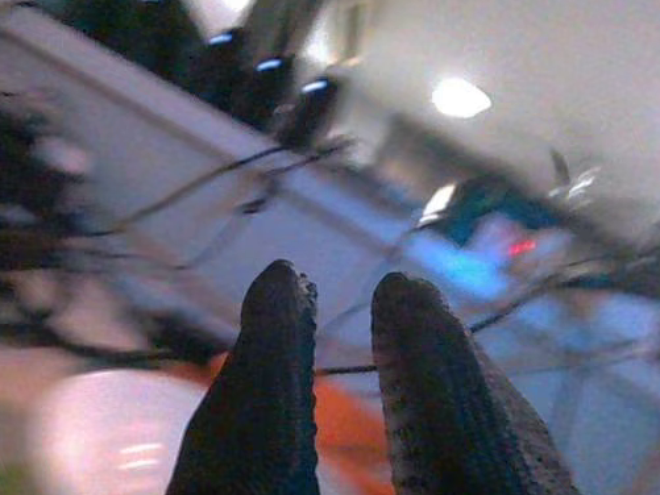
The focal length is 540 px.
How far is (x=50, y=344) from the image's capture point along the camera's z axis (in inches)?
14.93

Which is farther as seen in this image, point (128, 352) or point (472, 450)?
point (128, 352)

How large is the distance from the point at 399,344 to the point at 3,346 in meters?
0.354

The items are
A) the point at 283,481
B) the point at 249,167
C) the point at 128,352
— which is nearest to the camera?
the point at 283,481

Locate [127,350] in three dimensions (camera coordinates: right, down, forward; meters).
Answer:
(-0.176, 0.090, 0.444)

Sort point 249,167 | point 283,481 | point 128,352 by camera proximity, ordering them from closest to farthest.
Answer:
point 283,481
point 128,352
point 249,167

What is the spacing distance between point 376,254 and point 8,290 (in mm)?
358

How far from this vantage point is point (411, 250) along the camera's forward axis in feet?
1.943

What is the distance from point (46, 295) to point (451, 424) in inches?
17.72

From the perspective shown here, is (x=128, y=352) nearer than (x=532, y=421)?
No

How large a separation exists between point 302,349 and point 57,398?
154 mm

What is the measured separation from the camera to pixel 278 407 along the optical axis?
0.210ft

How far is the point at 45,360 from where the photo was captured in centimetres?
35.6

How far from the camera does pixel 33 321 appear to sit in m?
0.387

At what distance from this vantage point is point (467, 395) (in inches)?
2.58

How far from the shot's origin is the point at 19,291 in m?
0.406

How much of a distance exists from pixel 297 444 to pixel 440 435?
1.7 centimetres

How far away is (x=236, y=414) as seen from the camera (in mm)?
64

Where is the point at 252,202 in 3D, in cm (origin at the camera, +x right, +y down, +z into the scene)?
(-8.6, -4.8, 57.9)

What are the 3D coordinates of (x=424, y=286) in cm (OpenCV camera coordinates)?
(1.6, 0.7, 9.0)

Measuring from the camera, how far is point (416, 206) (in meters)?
0.584

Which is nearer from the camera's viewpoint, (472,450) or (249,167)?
(472,450)
